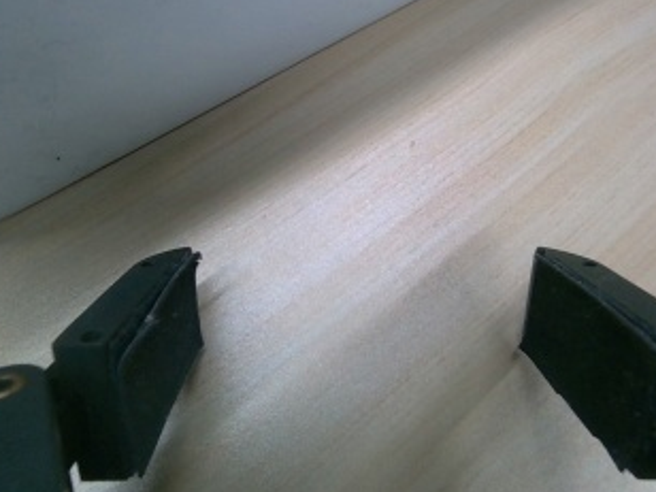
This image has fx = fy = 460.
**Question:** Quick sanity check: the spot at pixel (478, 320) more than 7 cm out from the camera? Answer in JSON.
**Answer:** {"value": true}

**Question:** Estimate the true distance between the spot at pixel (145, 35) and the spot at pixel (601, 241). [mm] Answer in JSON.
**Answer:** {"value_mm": 118}

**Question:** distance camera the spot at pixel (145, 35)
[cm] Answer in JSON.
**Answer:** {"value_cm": 8.9}

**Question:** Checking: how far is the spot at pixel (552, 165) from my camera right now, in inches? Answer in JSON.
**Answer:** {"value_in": 5.0}

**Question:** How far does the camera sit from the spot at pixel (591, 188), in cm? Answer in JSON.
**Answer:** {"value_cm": 12.6}

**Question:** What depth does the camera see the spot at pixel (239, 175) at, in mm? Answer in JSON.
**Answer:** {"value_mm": 119}

